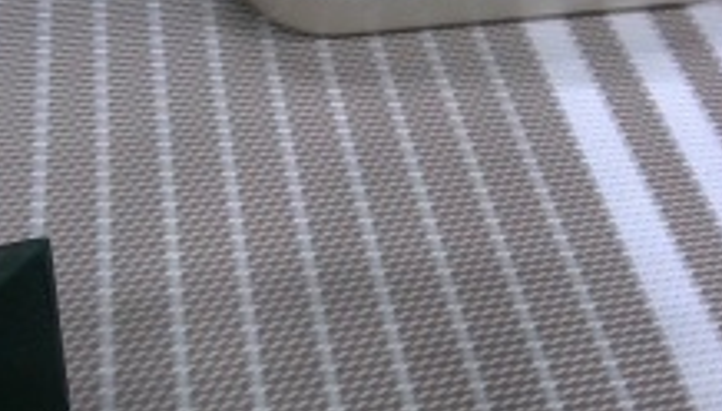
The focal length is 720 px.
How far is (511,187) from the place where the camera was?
15.4 centimetres

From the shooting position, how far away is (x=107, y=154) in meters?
0.151

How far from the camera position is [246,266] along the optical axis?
5.42 inches

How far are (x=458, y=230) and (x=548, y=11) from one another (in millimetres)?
69

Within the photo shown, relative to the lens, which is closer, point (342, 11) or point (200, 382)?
point (200, 382)

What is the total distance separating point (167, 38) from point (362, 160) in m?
0.057

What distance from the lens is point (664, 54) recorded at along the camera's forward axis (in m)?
0.182

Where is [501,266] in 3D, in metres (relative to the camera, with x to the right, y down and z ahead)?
(0.028, 0.012, 0.142)

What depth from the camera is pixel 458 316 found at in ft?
0.444

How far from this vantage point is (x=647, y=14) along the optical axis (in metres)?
0.190

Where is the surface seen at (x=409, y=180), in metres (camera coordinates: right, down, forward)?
(0.010, -0.005, 0.152)

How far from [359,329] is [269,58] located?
0.072 metres

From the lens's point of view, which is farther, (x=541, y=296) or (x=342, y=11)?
(x=342, y=11)

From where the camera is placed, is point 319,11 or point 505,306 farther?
point 319,11

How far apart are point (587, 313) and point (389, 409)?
0.143 feet

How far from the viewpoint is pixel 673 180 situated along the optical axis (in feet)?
0.521

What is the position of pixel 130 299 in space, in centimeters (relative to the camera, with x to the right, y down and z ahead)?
(-4.3, 1.8, 13.2)

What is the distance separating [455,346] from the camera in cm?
13.2

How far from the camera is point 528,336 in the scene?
0.134 metres

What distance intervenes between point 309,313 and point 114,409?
3.8 cm
